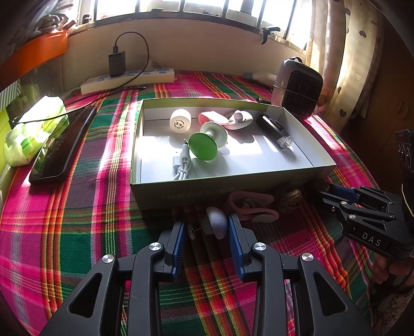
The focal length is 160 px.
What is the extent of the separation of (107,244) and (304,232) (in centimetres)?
18.4

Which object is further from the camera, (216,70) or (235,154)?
(216,70)

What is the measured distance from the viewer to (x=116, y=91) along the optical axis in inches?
11.40

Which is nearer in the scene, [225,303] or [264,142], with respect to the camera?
[225,303]

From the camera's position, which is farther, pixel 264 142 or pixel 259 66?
pixel 259 66

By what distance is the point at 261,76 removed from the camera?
442mm

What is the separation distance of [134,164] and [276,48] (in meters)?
0.67

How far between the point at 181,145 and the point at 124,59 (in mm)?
339

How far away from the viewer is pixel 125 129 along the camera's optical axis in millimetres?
195

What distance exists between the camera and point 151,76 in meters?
0.32

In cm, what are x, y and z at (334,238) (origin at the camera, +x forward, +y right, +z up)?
(13.2, 15.1, -7.5)

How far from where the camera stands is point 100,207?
121 mm

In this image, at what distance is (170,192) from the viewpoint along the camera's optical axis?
0.12 m

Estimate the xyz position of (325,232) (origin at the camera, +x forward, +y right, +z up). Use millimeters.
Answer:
(137, 137, -66)

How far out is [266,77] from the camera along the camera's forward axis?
0.43m

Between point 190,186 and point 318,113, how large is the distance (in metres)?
0.56

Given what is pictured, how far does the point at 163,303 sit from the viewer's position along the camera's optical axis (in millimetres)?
83
